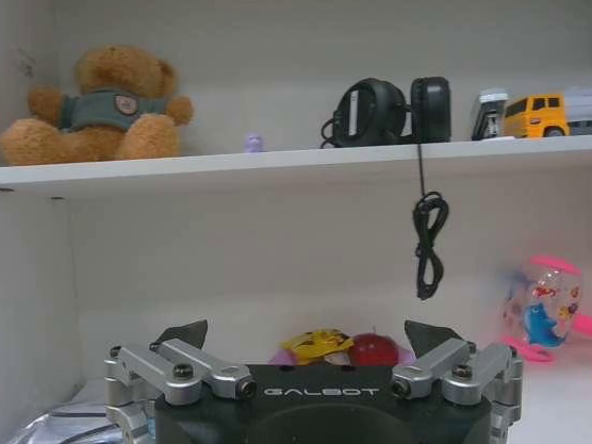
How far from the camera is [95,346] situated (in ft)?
2.242

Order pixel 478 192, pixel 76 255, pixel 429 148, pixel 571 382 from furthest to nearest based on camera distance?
pixel 478 192 > pixel 76 255 > pixel 571 382 > pixel 429 148

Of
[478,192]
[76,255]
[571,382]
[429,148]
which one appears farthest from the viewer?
[478,192]

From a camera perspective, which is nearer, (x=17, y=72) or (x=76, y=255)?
(x=17, y=72)

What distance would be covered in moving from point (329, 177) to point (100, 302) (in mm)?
432

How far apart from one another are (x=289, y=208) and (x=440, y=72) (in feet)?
1.200

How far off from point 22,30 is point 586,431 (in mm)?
882

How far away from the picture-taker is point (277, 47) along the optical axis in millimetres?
726

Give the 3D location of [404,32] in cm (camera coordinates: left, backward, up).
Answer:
(-19.2, -75.1, 33.7)

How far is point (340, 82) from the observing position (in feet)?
2.422

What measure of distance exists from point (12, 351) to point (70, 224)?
0.249m

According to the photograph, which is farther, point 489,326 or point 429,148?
point 489,326

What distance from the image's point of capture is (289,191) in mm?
721

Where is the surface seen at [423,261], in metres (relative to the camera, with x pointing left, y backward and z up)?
(-0.151, -0.498, -0.047)

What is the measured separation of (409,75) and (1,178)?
64.2 centimetres

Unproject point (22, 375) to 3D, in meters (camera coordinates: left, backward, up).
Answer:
(0.341, -0.505, -0.192)

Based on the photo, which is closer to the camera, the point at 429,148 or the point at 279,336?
the point at 429,148

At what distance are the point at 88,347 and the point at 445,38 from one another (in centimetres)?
82.1

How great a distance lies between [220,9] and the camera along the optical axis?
716 mm

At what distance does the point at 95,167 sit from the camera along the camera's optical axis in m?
0.459

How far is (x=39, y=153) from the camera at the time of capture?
0.465m

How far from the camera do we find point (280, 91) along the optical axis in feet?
2.382

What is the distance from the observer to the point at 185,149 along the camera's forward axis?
2.316 feet
